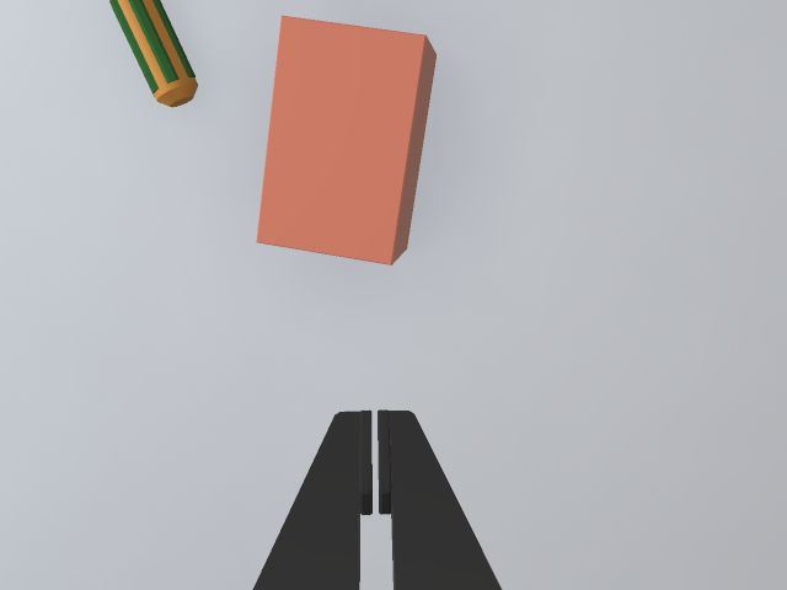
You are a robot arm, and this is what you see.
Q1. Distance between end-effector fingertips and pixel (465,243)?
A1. The straight-line distance between the gripper tips and pixel (465,243) is 0.128 m.

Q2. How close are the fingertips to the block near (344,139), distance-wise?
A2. Measured from the fingertips, the block near (344,139) is 0.102 m away.

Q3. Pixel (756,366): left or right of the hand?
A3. In this image, pixel (756,366) sits on the gripper's right.

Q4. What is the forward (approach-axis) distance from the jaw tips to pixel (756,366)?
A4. The gripper's remaining advance to be level with pixel (756,366) is 0.087 m.

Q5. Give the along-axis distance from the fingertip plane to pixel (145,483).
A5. Along where the gripper points, the separation between its tips and pixel (145,483) is 0.095 m.

